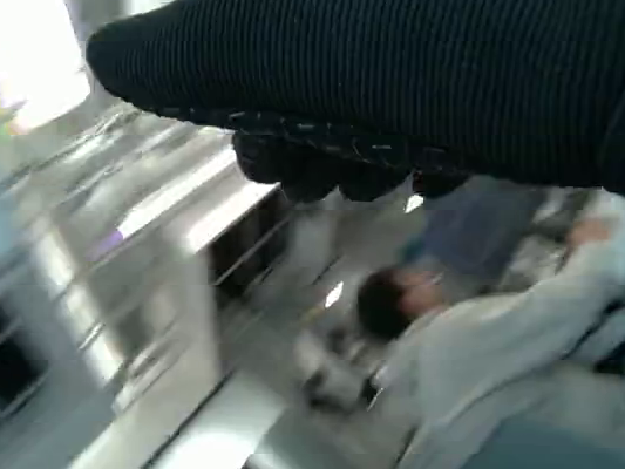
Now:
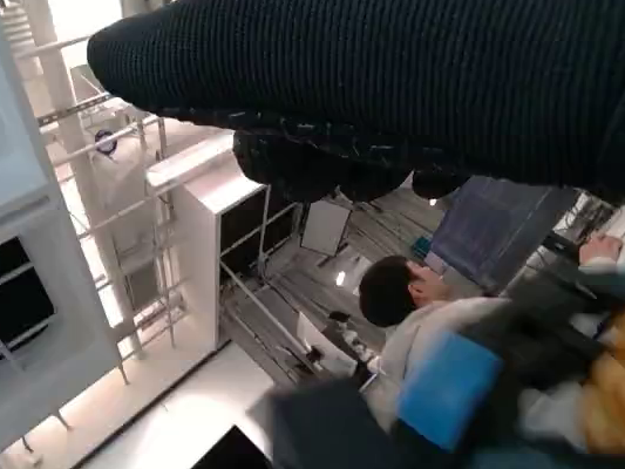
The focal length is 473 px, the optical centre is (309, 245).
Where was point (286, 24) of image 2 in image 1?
on the gripper
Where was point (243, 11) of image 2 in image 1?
on the gripper
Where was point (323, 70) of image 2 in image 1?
on the gripper
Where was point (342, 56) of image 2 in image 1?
on the gripper
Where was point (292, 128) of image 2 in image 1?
on the gripper
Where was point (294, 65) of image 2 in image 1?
on the gripper
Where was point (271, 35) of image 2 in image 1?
on the gripper
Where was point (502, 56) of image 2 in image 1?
on the gripper
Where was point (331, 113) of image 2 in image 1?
on the gripper
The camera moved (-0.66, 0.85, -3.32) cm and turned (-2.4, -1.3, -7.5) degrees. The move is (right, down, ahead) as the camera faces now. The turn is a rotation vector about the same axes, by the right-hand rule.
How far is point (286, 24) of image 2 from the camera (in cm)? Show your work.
In image 1: it moves with the camera, so can't triangulate
Depth by eye ~ 6.2 cm
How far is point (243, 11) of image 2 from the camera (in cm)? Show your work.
In image 1: it moves with the camera, so can't triangulate
Depth by eye ~ 6.5 cm
